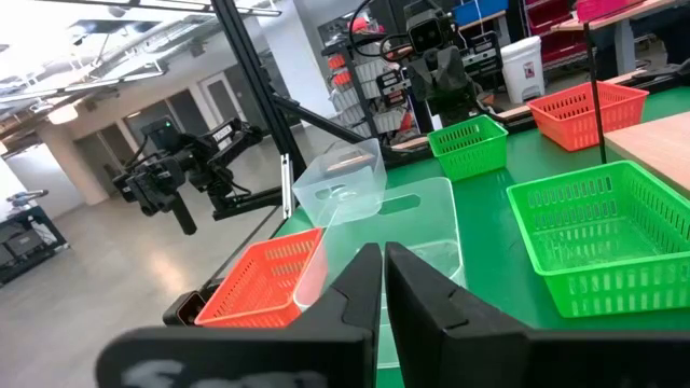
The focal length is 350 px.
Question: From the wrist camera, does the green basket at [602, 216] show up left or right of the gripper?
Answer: right

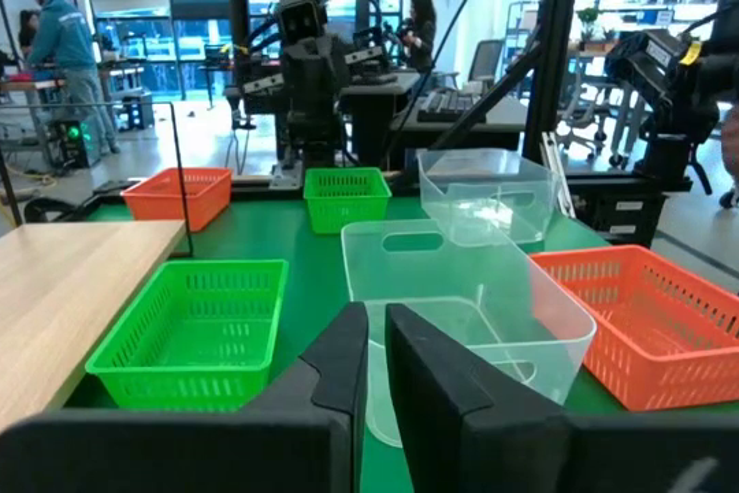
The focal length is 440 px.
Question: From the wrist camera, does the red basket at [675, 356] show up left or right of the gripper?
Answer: right

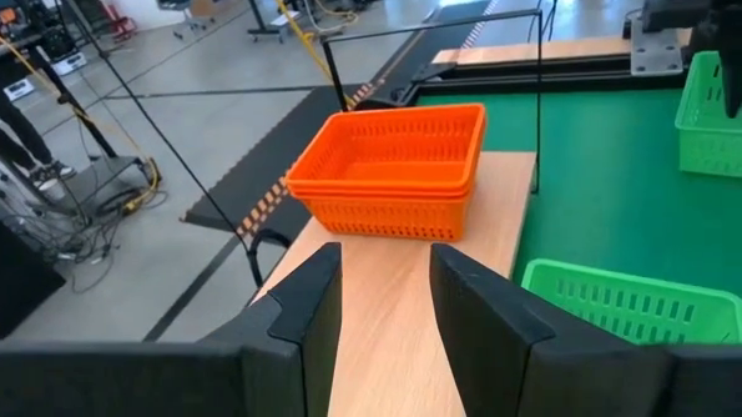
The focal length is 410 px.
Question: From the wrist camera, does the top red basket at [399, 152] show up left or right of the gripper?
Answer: right

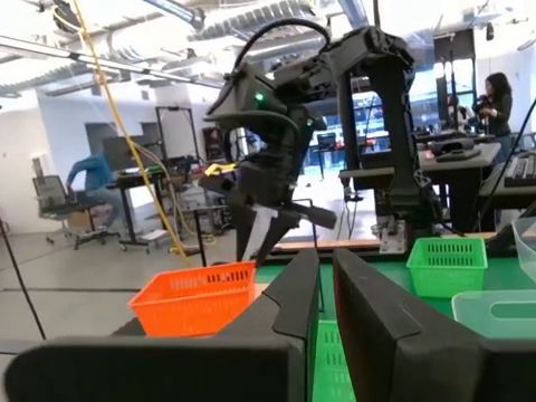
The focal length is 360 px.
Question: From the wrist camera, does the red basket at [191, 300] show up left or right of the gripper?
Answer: left

